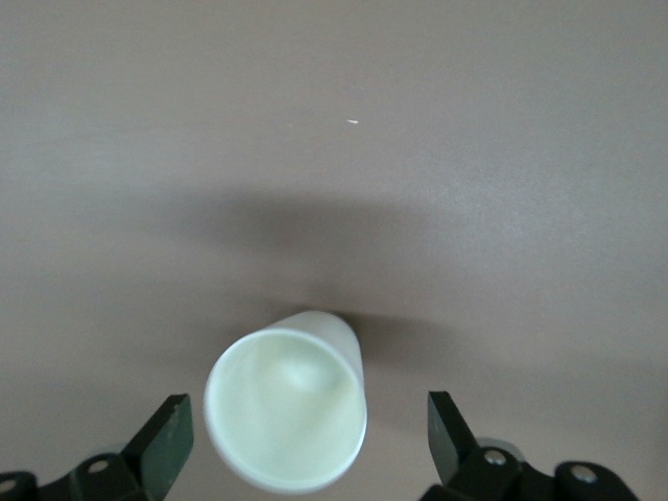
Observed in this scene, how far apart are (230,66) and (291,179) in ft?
0.267

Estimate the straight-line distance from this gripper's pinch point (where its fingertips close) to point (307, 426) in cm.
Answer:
6.5

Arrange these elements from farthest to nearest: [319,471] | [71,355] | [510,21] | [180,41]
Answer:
1. [71,355]
2. [180,41]
3. [510,21]
4. [319,471]

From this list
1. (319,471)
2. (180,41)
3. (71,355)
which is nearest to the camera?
(319,471)

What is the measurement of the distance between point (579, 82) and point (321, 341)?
202mm

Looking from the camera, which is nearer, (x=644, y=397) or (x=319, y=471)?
(x=319, y=471)

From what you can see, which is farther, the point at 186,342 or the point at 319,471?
the point at 186,342

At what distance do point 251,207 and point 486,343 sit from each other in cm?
17.0

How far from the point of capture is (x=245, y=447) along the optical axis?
19.3 cm

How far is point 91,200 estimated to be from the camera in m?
0.276

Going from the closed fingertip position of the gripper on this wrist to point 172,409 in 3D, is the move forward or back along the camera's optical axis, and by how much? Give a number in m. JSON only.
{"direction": "back", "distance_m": 0.029}

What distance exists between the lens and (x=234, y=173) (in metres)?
0.259

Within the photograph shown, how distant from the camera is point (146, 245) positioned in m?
0.273

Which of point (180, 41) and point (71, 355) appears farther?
point (71, 355)

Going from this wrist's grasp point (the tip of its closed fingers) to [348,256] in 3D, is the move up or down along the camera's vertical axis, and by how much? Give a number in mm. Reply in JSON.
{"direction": "up", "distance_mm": 57}

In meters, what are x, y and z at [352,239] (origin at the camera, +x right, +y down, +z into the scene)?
(0.010, -0.008, 0.252)

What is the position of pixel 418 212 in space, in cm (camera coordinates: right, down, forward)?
(4.9, -2.4, 24.5)

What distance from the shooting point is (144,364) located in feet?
0.921

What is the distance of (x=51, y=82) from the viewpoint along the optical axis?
0.893ft

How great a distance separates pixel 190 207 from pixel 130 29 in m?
0.122

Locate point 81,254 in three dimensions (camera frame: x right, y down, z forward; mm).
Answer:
(-178, 1, 280)

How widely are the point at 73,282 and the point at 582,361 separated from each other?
1.111 ft

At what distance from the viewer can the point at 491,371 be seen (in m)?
0.247

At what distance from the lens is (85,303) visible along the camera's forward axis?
0.930 ft

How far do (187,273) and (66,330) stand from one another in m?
0.105

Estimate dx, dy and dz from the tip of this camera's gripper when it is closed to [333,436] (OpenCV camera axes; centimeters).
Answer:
(0.9, 3.4, 4.0)

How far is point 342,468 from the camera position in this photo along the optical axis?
0.175 meters
